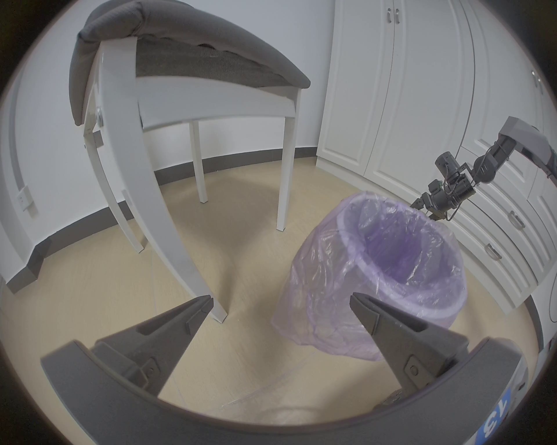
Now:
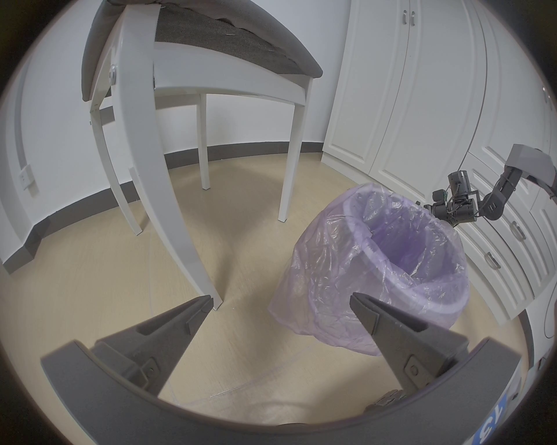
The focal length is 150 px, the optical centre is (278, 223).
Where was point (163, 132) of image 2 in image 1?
[158, 148]
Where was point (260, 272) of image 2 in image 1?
[262, 283]
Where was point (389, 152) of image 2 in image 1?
[382, 152]
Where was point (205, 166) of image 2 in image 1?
[201, 179]
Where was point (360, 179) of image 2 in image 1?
[356, 181]
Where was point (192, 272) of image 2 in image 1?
[196, 291]
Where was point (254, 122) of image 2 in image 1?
[247, 132]
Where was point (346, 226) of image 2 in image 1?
[340, 241]
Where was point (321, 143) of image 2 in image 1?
[315, 148]
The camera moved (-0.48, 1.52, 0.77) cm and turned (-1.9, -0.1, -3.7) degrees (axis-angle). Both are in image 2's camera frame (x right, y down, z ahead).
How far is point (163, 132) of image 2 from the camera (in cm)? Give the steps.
In image 1: (158, 148)
Lens distortion: too large to triangulate
Depth by eye ≈ 60.0 cm
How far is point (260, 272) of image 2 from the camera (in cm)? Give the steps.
In image 1: (262, 283)
Lens distortion: small
With the camera's turn undone = (262, 283) rotated by (1.9, 0.1, 3.7) degrees = (259, 276)
Parallax in y = 276 - 272 = 4 px, too small to triangulate
Depth by eye ≈ 36.1 cm
